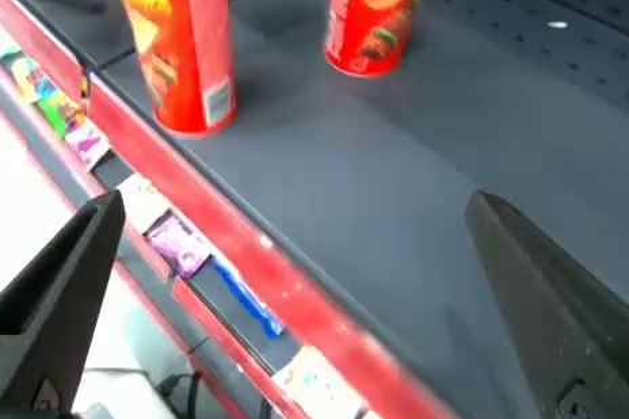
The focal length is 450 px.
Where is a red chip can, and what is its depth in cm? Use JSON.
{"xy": [373, 2], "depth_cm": 31.9}
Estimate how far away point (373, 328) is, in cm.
26.2
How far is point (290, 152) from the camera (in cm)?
33.3
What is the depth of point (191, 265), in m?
0.724
